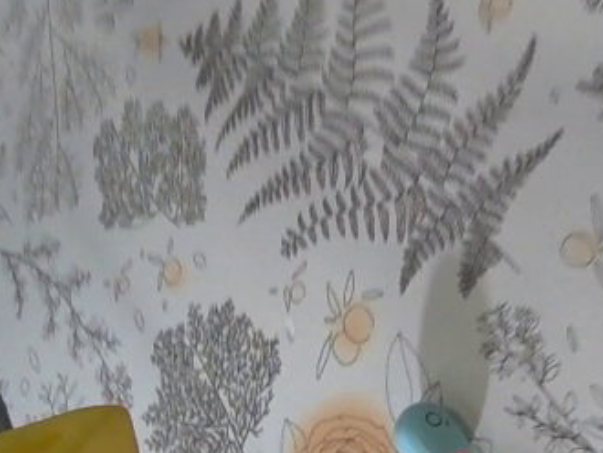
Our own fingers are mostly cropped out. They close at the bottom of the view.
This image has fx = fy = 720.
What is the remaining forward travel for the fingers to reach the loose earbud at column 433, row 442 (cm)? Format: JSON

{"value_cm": 5.8}

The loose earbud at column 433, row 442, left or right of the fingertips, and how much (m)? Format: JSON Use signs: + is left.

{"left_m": -0.014}

